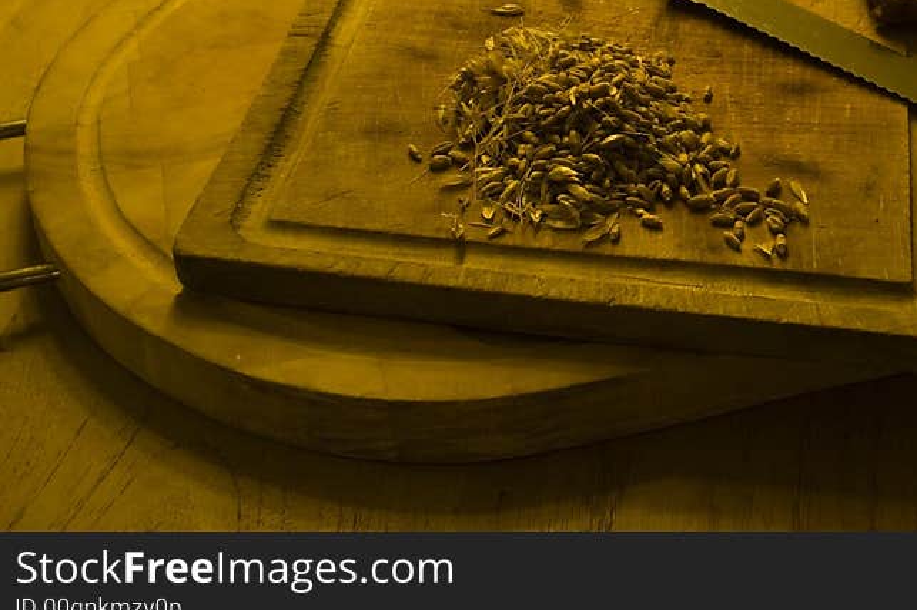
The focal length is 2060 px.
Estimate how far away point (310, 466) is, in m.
0.653
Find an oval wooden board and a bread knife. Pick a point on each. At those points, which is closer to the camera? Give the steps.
Oval wooden board: pixel (297, 361), depth: about 64.2 cm
Bread knife: pixel (810, 30), depth: about 72.4 cm
Depths: 64.2 < 72.4
Closer: oval wooden board
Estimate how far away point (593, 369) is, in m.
0.640
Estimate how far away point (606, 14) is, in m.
0.737
